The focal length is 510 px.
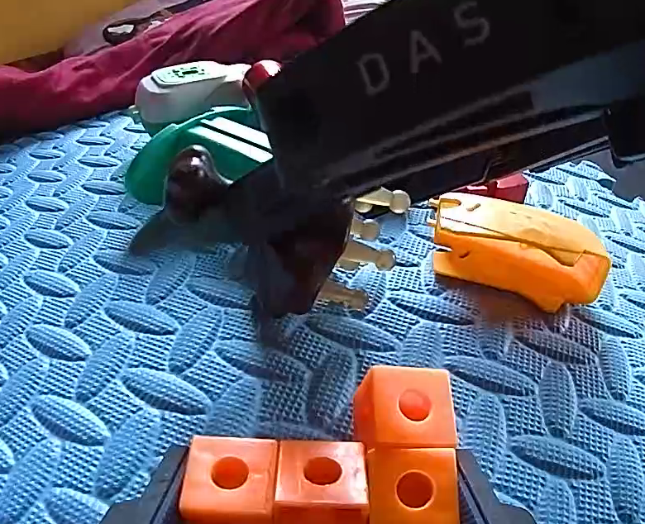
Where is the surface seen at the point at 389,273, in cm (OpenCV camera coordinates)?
(2.5, 0.4, 19.0)

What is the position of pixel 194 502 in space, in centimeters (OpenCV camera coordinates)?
(-2.6, 4.9, 9.3)

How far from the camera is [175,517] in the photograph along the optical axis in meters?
0.091

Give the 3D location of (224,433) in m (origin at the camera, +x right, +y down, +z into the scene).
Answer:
(-0.027, 0.047, 0.131)

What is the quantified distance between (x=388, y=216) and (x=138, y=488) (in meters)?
0.152

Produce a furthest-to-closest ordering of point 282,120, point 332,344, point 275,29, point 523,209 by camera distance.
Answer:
point 275,29 → point 523,209 → point 332,344 → point 282,120

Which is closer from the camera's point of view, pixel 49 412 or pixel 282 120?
pixel 282 120

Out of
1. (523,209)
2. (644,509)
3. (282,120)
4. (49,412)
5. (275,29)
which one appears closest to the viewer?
(282,120)

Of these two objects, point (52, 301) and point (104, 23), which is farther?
point (104, 23)

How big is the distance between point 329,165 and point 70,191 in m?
0.211

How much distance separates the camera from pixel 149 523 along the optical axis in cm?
8.1

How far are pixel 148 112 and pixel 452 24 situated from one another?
0.703 ft

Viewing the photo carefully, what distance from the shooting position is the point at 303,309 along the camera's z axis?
145mm

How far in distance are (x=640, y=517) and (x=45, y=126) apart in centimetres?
38.3

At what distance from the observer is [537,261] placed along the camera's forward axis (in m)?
0.168

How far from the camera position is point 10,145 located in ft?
0.967

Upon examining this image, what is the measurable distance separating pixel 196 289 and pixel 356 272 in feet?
0.193

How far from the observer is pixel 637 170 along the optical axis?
29.5 centimetres

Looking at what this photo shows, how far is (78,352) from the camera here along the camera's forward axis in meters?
0.153

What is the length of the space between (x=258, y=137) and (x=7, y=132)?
216 millimetres

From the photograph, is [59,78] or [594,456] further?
[59,78]

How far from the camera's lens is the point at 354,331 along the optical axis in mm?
164

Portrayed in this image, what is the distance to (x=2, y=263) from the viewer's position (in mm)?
191
